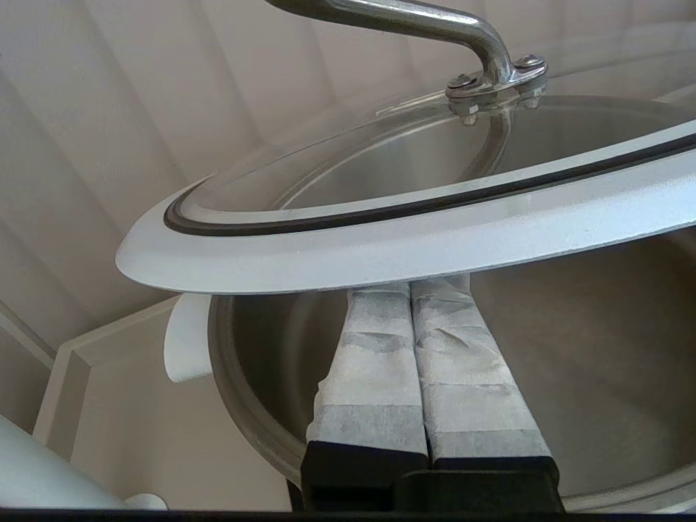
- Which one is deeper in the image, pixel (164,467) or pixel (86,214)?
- Pixel (86,214).
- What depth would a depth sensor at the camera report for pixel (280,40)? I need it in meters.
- Roughly 0.398 m.
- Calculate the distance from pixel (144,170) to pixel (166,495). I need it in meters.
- Roughly 0.271 m.
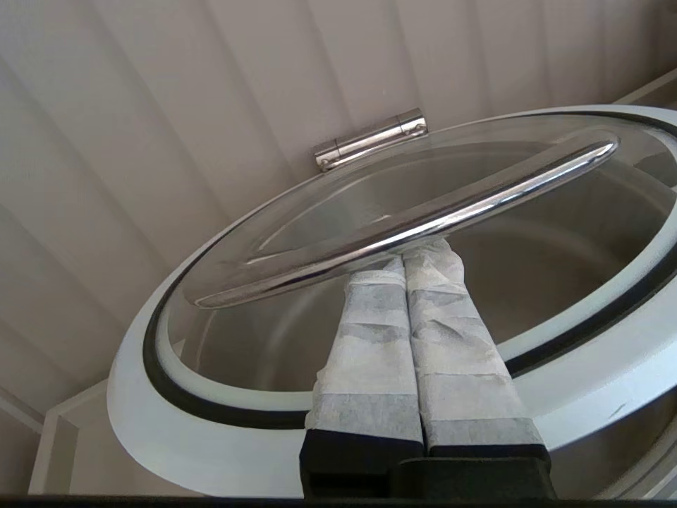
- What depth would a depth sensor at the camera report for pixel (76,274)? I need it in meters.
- Roughly 0.454 m.
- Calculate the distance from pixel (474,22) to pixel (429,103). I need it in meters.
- Roughly 0.087 m.
